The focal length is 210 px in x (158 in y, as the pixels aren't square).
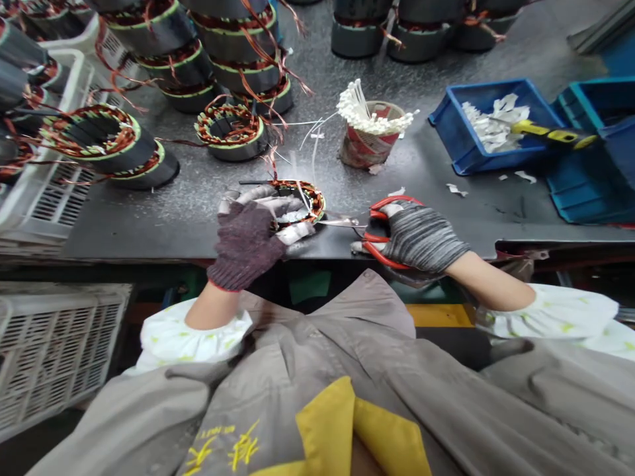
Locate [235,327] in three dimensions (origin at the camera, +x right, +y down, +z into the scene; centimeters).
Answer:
(-10.8, 15.7, 27.0)

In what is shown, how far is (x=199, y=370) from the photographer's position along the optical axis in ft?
0.70

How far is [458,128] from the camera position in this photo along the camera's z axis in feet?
1.22

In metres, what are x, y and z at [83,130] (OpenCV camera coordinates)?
(-0.363, -0.221, 0.303)

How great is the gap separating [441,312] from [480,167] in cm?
94.2

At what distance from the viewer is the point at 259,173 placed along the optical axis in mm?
387

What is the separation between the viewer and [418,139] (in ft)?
1.41

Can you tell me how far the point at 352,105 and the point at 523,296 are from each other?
0.38m

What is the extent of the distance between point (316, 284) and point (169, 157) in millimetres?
611

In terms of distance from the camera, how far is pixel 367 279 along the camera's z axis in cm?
53.7

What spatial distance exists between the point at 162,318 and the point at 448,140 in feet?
1.98

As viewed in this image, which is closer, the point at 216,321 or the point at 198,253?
the point at 216,321

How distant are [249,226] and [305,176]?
20.9 centimetres

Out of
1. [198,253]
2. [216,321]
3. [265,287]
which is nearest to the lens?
[216,321]

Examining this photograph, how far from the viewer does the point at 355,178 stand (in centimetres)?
38.7

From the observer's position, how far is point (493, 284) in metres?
0.27

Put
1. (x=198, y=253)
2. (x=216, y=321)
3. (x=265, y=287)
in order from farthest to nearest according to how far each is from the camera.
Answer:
(x=265, y=287) > (x=198, y=253) > (x=216, y=321)

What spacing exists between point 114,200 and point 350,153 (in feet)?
1.45

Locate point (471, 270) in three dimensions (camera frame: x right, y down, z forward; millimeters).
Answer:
(186, 52, 268)

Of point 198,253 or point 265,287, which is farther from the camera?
point 265,287

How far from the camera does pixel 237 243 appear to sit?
22.4cm

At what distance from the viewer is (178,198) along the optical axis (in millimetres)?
368
